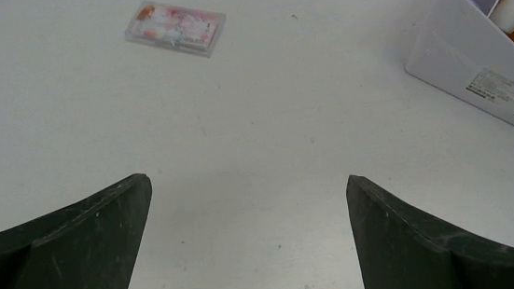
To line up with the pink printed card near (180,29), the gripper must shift left.
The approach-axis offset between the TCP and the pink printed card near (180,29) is 32.8 centimetres.
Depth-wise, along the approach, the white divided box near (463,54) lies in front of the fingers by 21.4 centimetres.
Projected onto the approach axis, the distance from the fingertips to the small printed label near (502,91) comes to 19.1 centimetres.
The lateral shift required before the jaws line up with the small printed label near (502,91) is 24.8 centimetres to the right.
